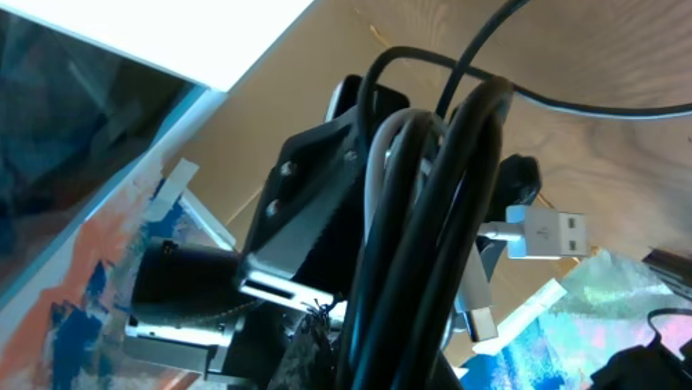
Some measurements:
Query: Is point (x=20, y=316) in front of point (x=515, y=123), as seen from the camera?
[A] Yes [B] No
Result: B
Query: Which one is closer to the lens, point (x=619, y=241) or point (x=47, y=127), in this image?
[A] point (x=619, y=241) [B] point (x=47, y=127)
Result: A
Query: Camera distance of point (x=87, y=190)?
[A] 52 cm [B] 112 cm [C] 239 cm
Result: B
